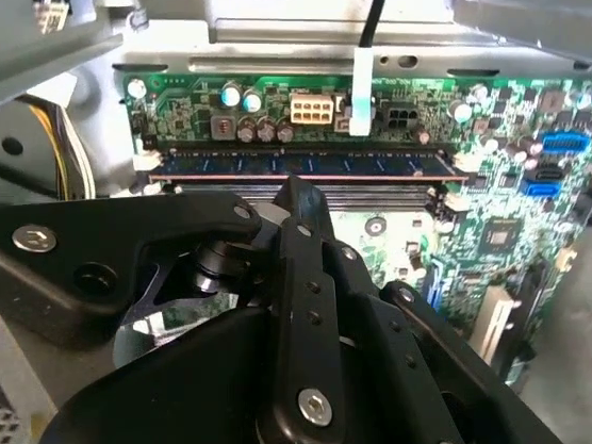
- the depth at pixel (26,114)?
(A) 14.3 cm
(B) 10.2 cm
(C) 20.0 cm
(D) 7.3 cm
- (C)
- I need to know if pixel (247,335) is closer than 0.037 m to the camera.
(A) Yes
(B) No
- (B)
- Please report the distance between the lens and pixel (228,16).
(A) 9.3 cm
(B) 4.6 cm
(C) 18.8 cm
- (C)
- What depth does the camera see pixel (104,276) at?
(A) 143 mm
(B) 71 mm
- (B)
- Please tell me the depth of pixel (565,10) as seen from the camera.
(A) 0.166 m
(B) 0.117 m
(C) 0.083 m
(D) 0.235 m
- (B)
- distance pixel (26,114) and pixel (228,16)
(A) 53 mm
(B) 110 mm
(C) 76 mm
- (B)
